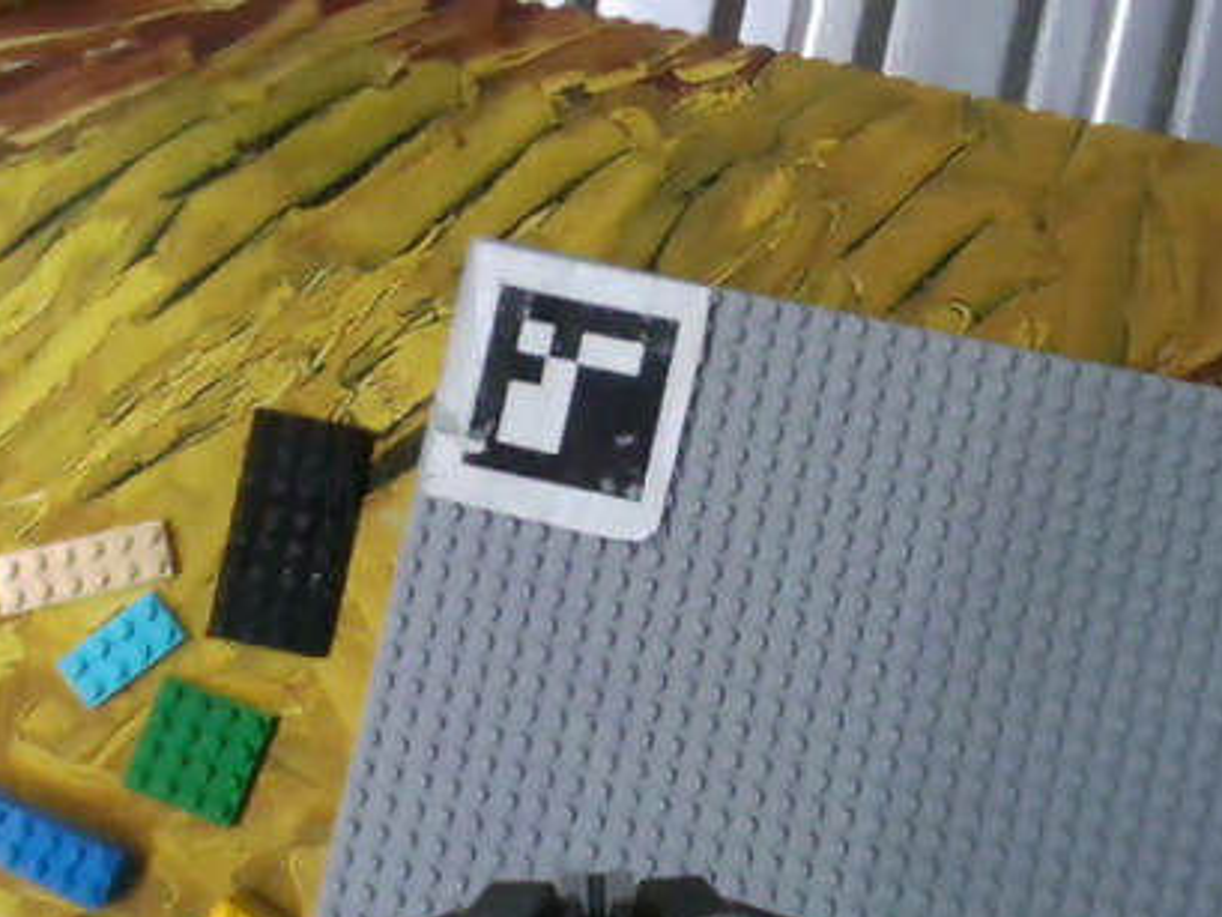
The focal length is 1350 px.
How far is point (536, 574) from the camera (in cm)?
35.8
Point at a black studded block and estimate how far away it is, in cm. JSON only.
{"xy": [309, 458], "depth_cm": 36.4}
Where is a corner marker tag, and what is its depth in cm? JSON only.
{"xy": [575, 347], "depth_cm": 36.1}
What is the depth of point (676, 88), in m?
0.367
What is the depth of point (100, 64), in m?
0.376
